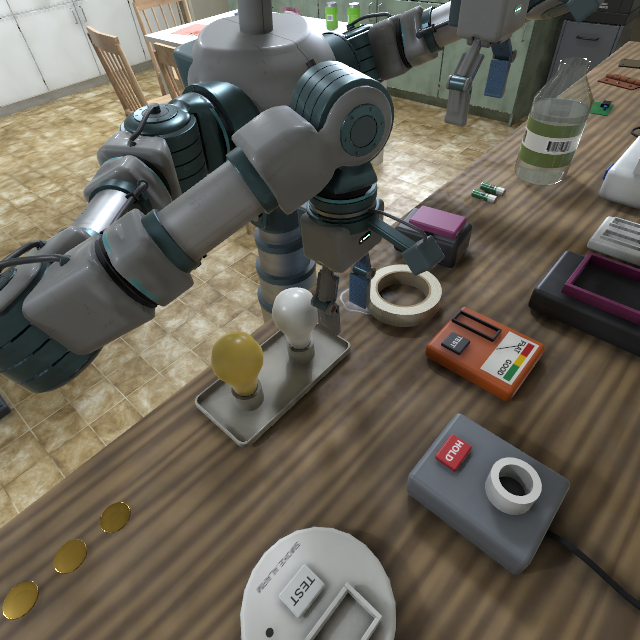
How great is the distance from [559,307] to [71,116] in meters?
4.453

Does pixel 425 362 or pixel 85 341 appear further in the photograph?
pixel 425 362

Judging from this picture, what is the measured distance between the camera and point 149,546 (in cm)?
44.1

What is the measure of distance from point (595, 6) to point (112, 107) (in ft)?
14.430

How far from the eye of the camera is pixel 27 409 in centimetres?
166.7

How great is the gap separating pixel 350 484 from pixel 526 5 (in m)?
0.566

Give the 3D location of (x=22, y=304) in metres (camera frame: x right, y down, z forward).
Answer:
(-0.229, -0.012, 0.334)

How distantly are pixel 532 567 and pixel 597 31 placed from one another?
3.473 metres

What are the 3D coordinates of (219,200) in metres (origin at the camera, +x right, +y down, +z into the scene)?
(-0.077, -0.091, 0.333)

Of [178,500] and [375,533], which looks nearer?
[375,533]

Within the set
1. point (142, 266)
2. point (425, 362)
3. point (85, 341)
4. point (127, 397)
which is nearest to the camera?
point (142, 266)

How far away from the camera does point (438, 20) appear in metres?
0.741

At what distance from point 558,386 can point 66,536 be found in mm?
586

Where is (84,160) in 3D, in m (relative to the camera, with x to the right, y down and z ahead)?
(-1.721, -1.166, 3.180)

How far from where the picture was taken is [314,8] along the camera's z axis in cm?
363.3

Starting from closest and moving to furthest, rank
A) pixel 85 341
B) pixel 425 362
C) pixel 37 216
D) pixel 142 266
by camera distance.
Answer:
pixel 142 266
pixel 85 341
pixel 425 362
pixel 37 216

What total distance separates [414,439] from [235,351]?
229 millimetres

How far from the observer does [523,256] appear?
723mm

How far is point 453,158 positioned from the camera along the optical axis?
2.860 meters

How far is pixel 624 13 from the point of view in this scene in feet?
8.587

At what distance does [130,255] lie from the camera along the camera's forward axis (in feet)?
1.048

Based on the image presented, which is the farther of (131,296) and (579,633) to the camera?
(579,633)

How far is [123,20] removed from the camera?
166.11 inches
